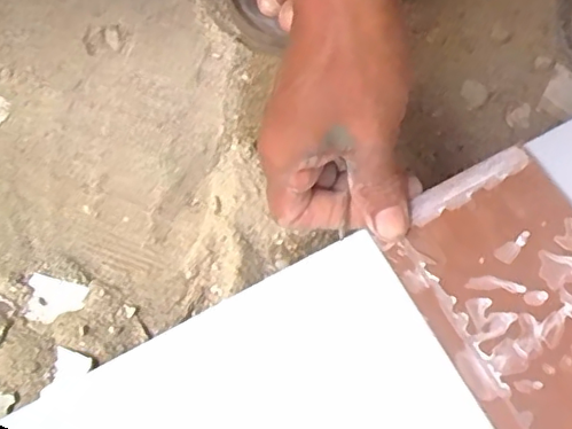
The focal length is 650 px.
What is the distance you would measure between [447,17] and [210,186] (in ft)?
0.714

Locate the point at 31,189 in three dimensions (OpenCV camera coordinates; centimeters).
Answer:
(-16.0, -1.6, 41.1)

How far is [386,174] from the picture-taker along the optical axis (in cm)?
30.9

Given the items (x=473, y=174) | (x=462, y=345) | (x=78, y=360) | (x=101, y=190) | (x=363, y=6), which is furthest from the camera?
(x=101, y=190)

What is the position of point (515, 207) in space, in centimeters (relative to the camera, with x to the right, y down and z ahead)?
(11.8, -0.4, 33.1)

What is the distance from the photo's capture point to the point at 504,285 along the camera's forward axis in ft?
1.032

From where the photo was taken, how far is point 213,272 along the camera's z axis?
0.412 meters

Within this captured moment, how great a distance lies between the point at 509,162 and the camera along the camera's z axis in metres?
0.340

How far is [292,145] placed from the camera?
0.298 m

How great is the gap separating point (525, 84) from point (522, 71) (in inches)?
0.42

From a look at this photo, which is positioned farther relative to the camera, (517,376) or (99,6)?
(99,6)

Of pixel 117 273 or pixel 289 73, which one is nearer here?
pixel 289 73

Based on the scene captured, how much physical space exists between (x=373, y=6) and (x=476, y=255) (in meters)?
0.132

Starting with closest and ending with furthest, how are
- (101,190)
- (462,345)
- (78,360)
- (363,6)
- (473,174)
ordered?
1. (363,6)
2. (462,345)
3. (473,174)
4. (78,360)
5. (101,190)

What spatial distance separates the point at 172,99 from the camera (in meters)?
0.437

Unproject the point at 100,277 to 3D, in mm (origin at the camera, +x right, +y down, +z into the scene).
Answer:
(-115, 39, 402)

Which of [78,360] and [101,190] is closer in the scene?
[78,360]

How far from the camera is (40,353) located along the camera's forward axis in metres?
0.378

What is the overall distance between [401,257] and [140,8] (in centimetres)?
26.2

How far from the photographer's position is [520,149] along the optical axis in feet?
1.125

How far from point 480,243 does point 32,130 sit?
28.7 centimetres

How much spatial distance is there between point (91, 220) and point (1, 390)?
0.111 meters

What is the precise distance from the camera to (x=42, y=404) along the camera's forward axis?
0.370 meters
